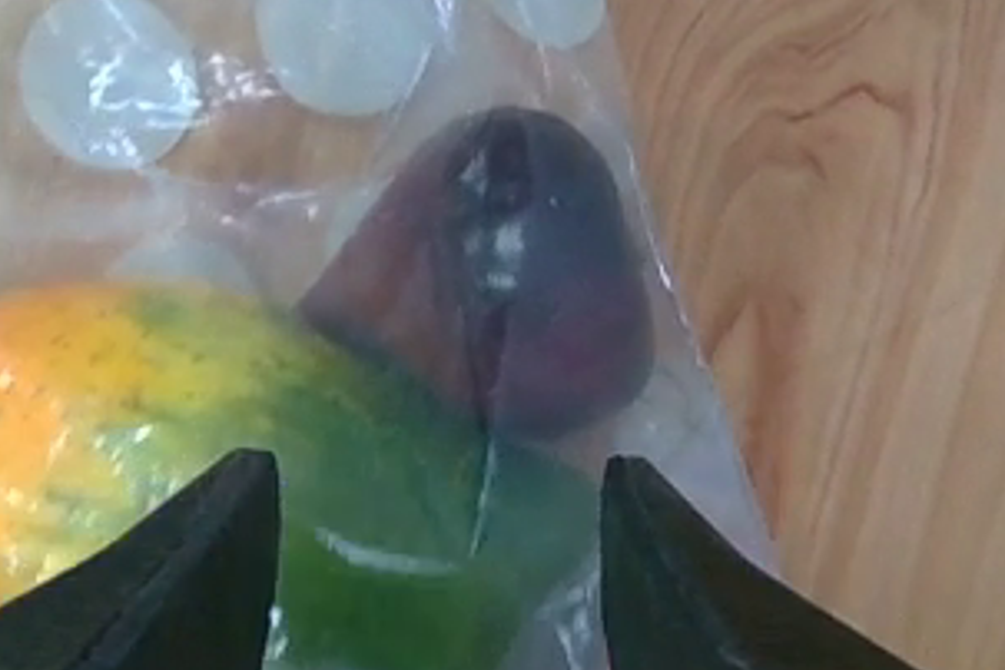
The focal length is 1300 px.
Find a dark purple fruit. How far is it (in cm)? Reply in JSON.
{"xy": [489, 270], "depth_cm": 18.6}
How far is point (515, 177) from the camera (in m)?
0.19
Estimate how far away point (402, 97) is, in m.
0.22
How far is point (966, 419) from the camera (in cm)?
23.9
